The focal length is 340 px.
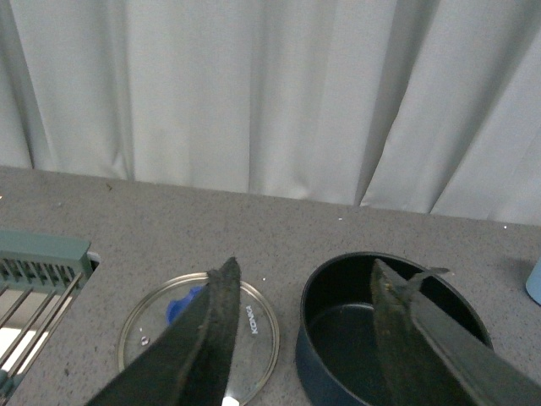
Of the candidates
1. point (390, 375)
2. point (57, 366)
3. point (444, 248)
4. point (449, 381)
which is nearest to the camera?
point (449, 381)

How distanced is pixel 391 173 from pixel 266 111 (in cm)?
22.6

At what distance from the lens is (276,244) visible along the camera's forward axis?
504mm

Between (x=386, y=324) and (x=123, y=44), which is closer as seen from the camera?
(x=386, y=324)

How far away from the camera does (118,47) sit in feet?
1.601

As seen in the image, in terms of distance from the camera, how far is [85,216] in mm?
524

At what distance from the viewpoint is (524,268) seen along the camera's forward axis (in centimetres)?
50.9

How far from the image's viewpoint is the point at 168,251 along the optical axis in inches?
18.72

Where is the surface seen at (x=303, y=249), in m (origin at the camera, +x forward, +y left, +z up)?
(0.500, -0.049, -0.062)

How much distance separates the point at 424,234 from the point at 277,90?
33.2 centimetres

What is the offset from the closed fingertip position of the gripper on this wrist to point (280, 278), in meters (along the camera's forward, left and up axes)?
(0.348, -0.003, -0.075)

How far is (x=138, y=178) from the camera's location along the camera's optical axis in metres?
0.609

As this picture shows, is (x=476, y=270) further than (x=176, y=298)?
Yes

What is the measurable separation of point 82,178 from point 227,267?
61.0 centimetres

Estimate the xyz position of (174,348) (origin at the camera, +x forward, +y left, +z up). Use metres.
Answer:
(0.065, 0.019, -0.027)

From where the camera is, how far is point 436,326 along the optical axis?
0.231 feet

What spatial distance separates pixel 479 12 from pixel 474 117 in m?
0.146

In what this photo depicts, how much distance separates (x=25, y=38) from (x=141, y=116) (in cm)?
17.4

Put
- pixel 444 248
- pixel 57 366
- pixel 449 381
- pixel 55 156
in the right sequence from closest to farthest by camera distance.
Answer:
pixel 449 381
pixel 57 366
pixel 444 248
pixel 55 156

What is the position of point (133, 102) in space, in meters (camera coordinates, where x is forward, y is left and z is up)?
(0.523, 0.212, 0.164)

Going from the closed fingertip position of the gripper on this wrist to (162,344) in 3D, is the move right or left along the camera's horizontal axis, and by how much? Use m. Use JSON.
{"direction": "left", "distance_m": 0.031}

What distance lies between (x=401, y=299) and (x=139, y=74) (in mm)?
520

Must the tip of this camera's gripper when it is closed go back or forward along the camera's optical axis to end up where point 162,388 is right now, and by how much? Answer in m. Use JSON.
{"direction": "back", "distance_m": 0.045}

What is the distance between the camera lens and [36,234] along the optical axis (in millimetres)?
479

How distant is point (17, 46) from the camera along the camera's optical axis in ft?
1.650

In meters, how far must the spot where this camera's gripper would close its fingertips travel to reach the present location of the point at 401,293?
0.030

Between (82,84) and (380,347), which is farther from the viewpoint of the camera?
(82,84)
